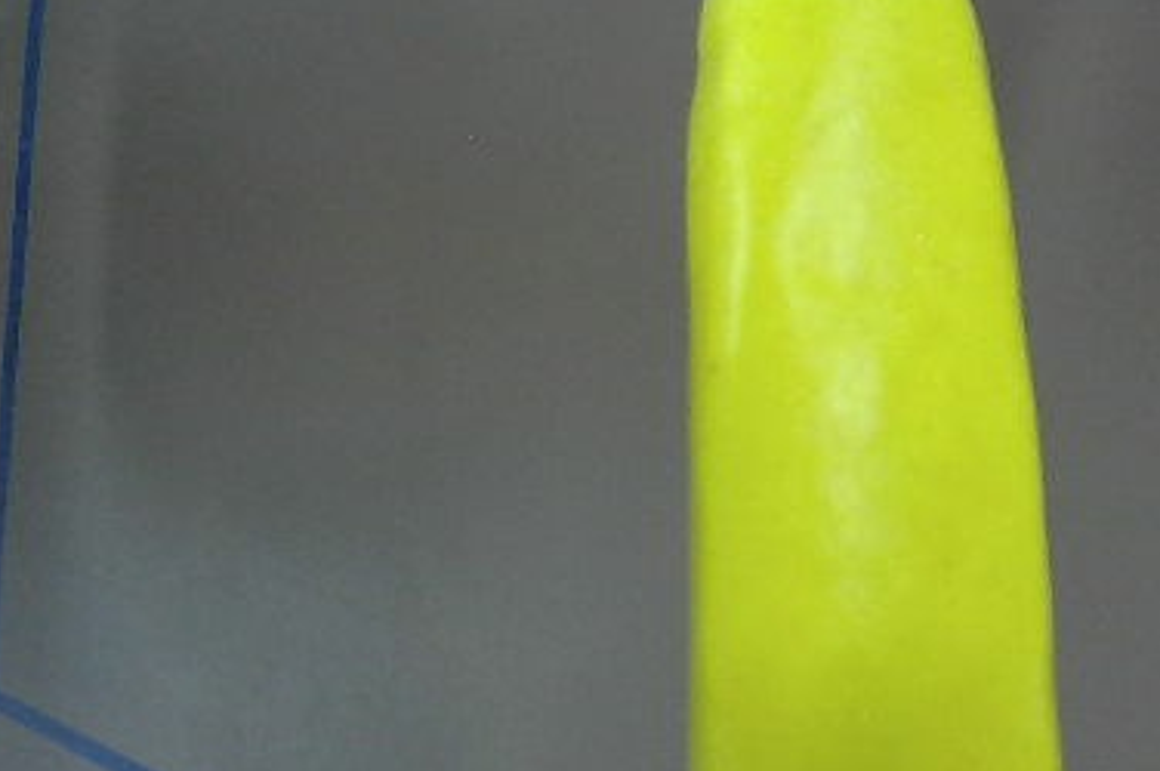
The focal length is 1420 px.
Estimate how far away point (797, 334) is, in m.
0.14
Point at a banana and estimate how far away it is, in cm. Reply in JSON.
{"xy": [874, 658], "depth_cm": 12.7}
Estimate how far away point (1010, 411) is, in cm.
14.0
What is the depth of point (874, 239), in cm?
14.0
